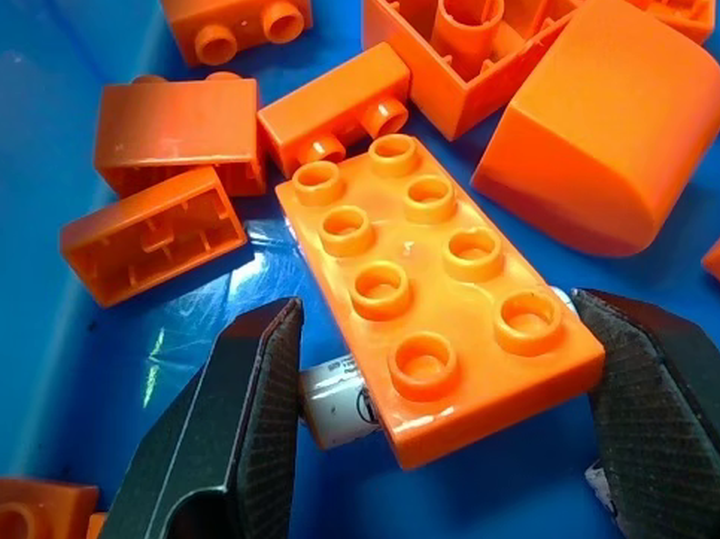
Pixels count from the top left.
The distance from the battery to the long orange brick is 2.1 cm.
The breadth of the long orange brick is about 3.1 cm.
